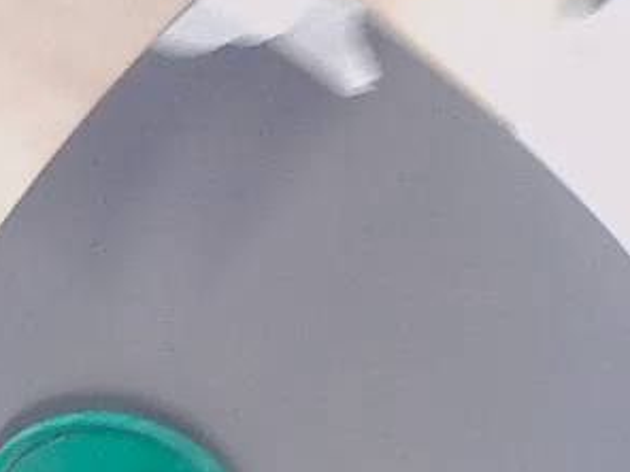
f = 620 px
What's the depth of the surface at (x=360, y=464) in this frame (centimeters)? 17.0 cm
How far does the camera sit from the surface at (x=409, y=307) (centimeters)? 18.3 cm
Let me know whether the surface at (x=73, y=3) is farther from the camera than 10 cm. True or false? true
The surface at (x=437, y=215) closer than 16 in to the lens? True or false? true
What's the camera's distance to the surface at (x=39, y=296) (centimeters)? 16.0 cm
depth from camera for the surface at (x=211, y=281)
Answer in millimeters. 171 mm
